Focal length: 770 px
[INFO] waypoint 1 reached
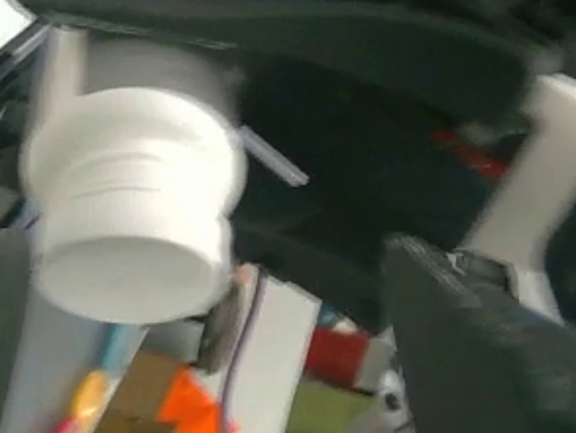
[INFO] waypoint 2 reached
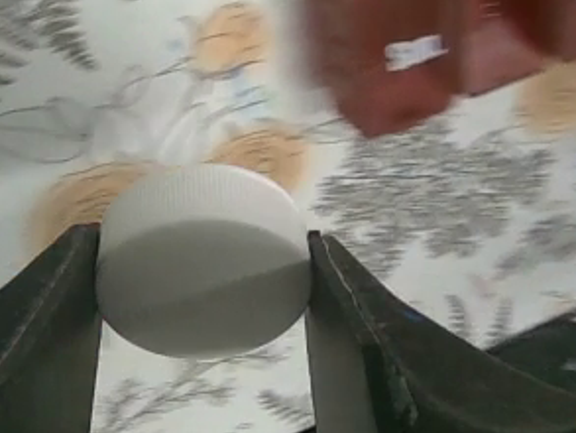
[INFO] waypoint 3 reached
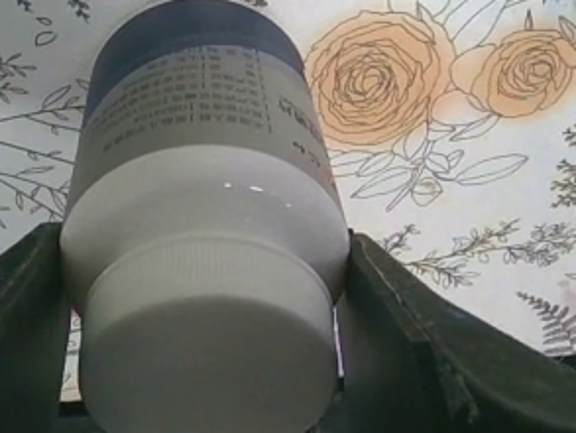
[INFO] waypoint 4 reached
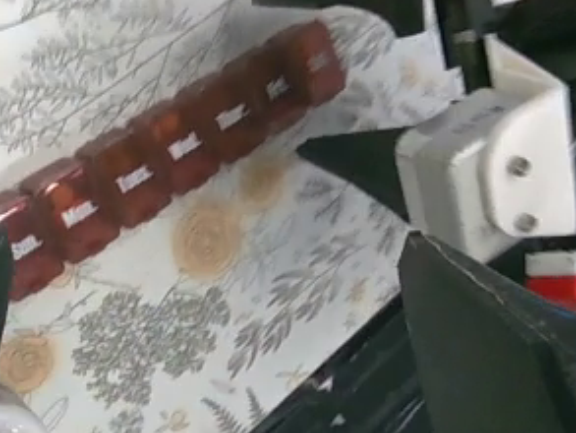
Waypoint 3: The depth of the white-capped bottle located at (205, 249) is 115 mm.
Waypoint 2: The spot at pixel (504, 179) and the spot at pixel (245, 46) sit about 108 mm from each other.
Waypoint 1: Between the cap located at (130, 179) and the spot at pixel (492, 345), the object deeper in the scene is the cap located at (130, 179).
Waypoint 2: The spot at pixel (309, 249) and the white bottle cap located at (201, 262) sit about 20 mm from each other.
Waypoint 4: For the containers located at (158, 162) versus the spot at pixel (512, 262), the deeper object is the containers located at (158, 162).
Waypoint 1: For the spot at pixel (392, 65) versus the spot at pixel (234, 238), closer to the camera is the spot at pixel (392, 65).
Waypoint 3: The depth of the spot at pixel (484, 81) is 201 mm.
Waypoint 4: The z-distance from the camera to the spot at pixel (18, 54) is 311 mm.
